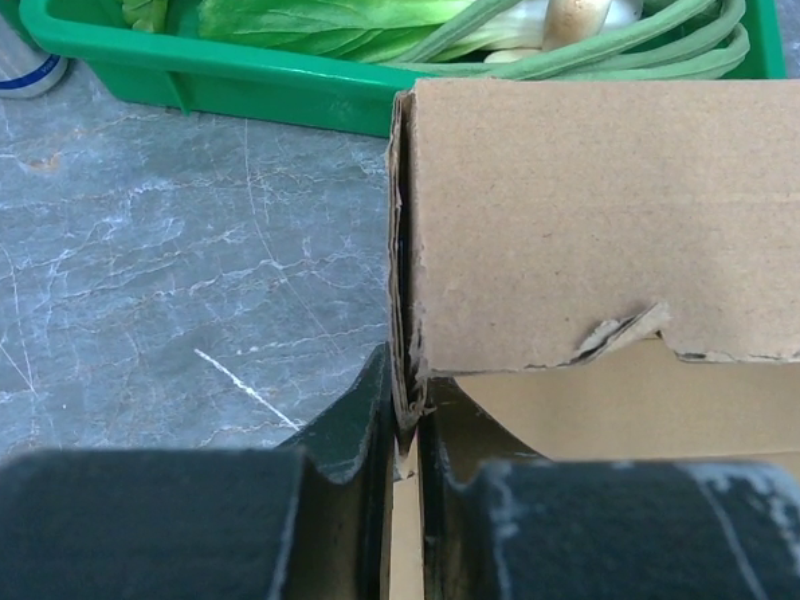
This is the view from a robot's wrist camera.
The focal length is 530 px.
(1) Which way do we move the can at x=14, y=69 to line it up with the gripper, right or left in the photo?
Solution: Right.
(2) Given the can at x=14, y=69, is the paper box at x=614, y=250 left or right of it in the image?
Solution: Right.
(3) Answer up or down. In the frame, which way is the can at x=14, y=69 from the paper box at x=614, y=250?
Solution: Up.
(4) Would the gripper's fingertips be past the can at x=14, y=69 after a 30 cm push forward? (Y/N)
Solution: Y.
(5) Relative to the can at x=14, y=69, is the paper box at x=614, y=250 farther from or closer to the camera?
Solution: Closer.
